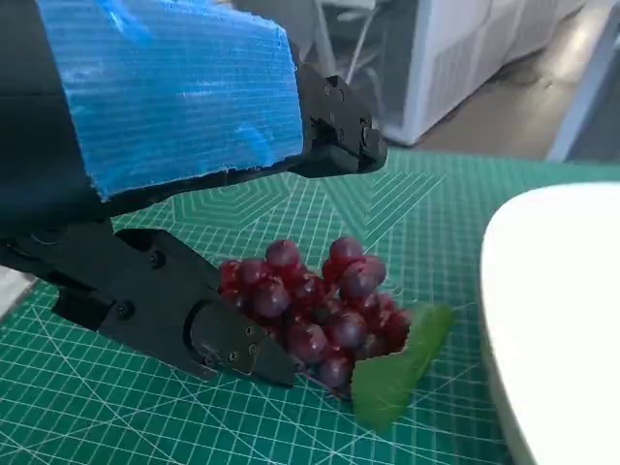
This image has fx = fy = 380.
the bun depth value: no bun in view
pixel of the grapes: (315, 301)
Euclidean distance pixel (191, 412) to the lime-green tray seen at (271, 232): not in this picture
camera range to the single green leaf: 16.9 cm
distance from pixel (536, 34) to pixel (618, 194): 313.0 cm
